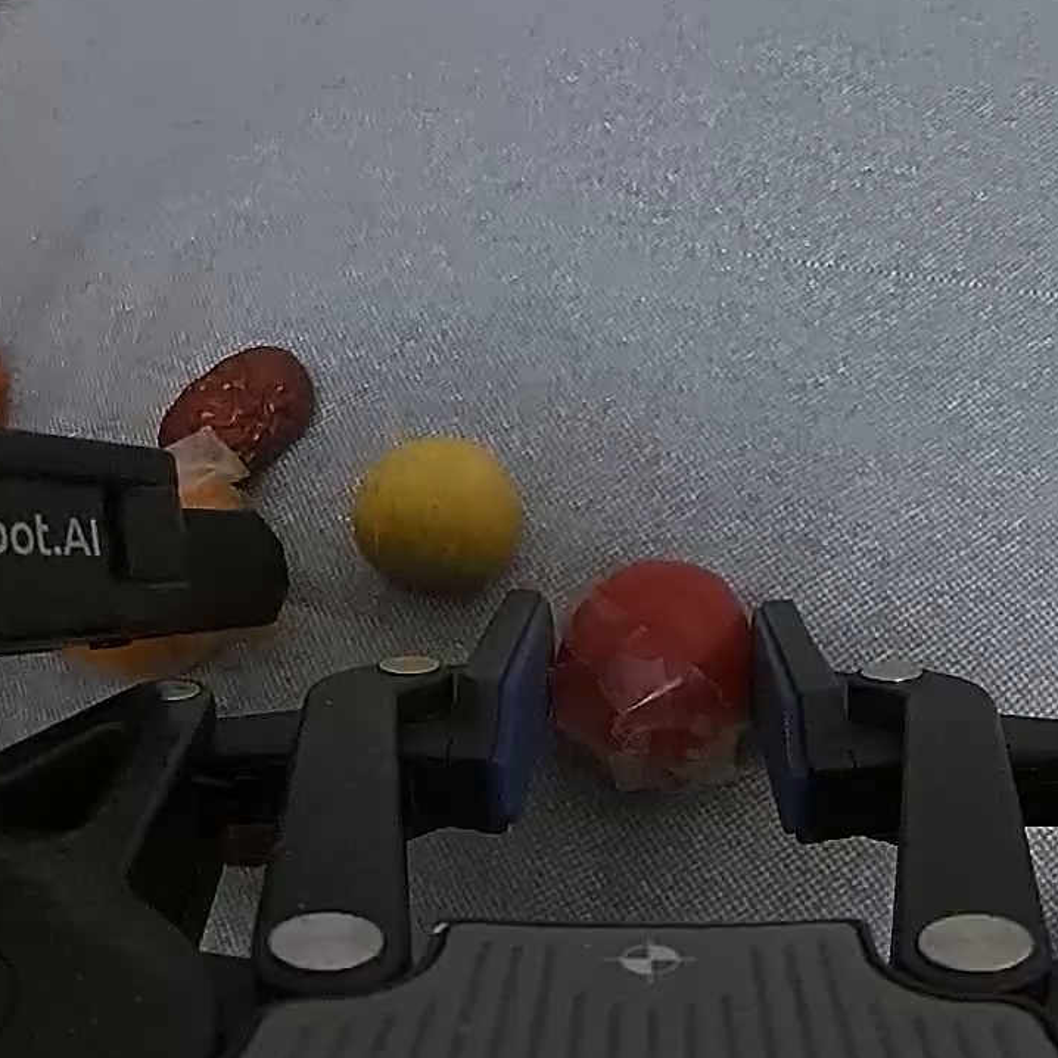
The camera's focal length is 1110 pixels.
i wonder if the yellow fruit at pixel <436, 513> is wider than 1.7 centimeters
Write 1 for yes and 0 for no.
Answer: 1
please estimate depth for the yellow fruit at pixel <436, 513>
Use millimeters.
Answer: 174 millimeters
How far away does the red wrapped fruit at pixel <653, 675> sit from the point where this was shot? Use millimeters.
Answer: 130 millimeters
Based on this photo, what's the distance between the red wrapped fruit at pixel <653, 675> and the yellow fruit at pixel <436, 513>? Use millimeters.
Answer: 57 millimeters
